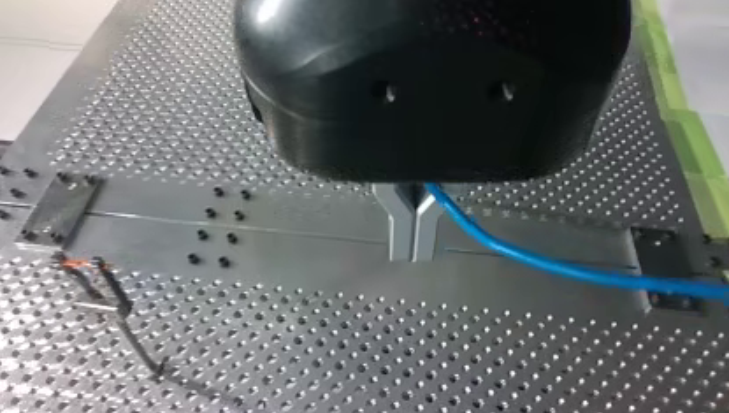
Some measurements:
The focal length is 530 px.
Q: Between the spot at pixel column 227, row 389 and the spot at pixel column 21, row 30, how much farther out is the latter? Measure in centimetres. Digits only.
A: 139.5
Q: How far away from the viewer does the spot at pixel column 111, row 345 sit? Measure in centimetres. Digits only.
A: 47.6
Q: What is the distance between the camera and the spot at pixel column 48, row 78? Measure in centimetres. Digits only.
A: 177.3
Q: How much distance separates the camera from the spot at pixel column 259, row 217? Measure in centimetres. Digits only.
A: 57.2
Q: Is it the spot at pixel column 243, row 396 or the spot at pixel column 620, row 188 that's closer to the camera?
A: spot at pixel column 243, row 396
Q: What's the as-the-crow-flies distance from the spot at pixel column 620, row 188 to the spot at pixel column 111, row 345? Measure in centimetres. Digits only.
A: 55.4
